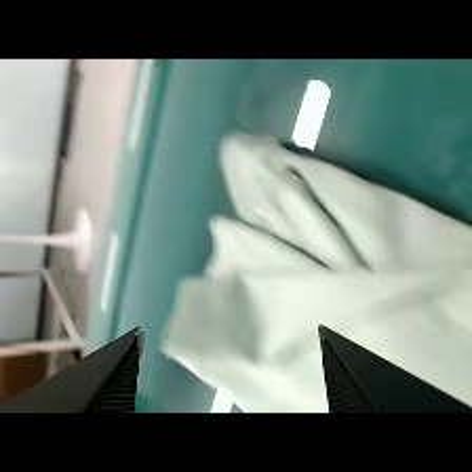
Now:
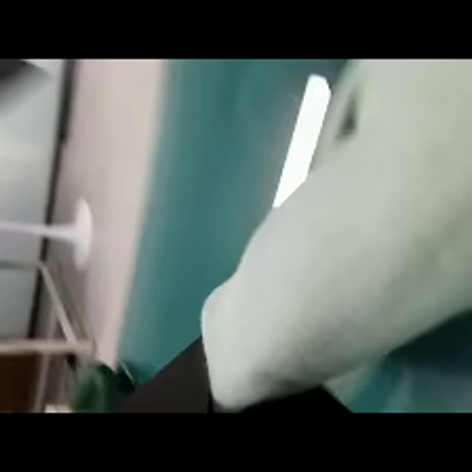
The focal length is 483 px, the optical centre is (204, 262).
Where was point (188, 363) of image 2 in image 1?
on the gripper
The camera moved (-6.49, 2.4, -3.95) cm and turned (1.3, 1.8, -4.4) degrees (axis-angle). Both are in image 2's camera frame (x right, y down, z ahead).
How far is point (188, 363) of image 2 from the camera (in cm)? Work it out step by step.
Same point in image 1: it moves with the camera, so can't triangulate
Depth by eye ≈ 15.6 cm
